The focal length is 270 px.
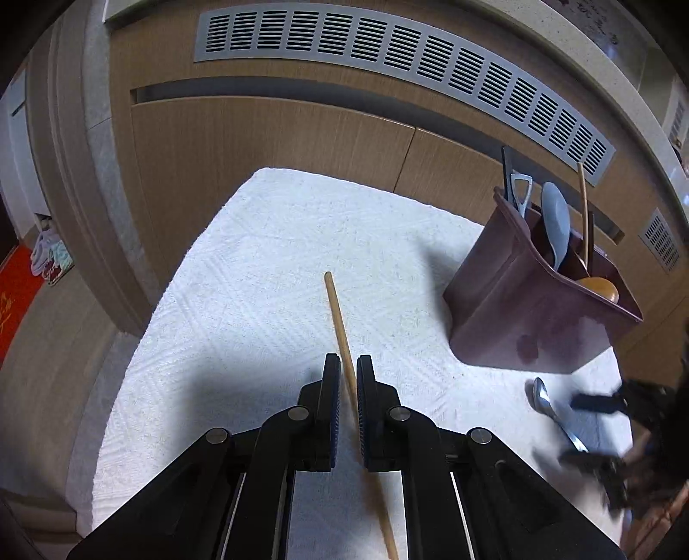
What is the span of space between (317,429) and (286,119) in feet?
1.086

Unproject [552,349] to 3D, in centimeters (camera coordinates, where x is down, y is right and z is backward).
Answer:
(4.6, 16.3, -15.8)

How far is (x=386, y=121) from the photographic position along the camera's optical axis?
0.264m

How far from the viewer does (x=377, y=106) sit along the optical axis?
256 millimetres

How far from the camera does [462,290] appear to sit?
0.640 ft

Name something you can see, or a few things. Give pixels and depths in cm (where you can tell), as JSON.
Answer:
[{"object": "grey vent grille", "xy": [387, 56]}, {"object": "white towel", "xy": [259, 267], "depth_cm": 19.7}, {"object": "wooden chopstick", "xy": [340, 328], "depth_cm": 18.1}, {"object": "holder", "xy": [529, 310], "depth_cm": 12.9}, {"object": "blue spoon", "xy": [555, 216], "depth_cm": 14.8}]

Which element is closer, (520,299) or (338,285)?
(520,299)

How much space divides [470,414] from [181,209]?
1.667ft

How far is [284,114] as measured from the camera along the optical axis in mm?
268

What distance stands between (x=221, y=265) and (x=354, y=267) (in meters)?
0.109

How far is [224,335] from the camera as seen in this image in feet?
0.514

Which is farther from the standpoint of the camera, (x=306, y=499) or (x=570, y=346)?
(x=570, y=346)

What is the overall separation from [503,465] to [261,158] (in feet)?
1.263

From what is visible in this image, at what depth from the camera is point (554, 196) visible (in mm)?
147

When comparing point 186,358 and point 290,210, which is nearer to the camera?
point 186,358

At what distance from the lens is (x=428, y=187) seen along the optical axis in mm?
321

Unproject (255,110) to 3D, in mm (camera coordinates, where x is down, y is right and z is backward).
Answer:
(-229, -114, -265)

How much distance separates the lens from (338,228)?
0.825 ft
